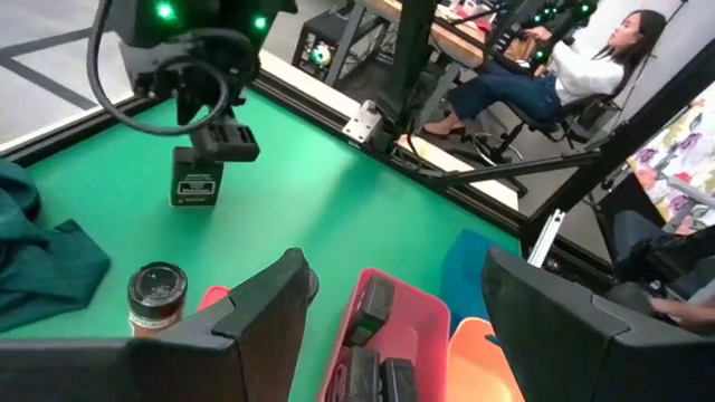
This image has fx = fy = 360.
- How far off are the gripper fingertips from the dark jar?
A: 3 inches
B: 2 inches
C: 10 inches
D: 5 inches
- C
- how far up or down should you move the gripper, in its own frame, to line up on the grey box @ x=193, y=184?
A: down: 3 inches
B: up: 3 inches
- A
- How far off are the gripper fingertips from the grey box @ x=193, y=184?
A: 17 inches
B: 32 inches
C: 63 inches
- A
